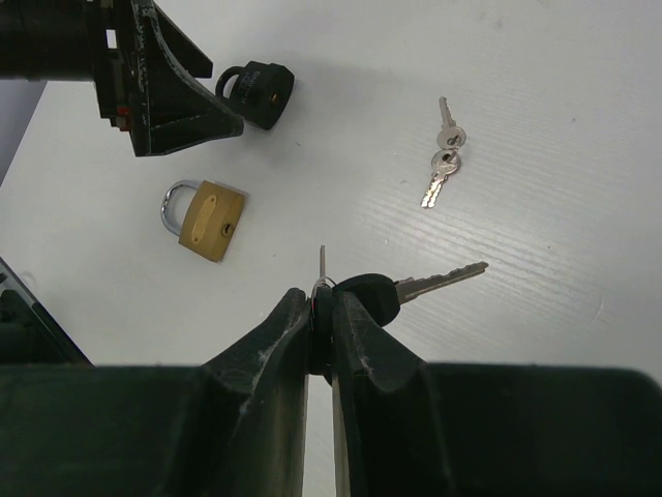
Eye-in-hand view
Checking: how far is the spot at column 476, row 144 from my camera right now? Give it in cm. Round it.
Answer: approximately 29 centimetres
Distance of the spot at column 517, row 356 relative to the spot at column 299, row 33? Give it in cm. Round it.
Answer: approximately 34 centimetres
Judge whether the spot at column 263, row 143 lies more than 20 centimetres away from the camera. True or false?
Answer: true
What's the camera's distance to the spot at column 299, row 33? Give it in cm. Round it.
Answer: approximately 39 centimetres
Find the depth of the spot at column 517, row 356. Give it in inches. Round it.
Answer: approximately 10 inches
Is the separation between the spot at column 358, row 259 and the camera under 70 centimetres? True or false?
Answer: true
